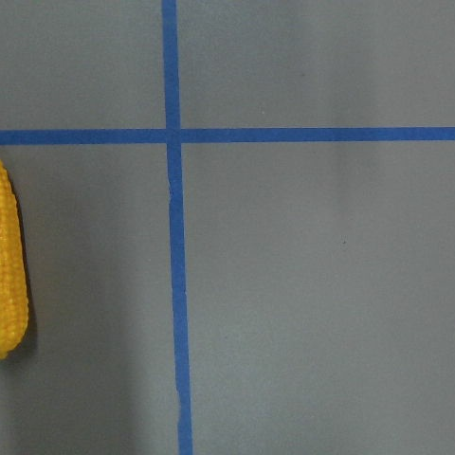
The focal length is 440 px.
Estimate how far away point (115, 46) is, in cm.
29.6
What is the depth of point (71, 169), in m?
0.298
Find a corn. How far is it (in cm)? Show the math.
Position in the image: (6, 300)
Edge pixels: (6, 171), (6, 355)
Size in the image = 355 - 171 = 184 px
Real size: about 11.6 cm
Depth = focal length * real size / size in the image = 440 * 11.6 / 184 = 27.7 cm
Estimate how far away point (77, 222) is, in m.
0.300
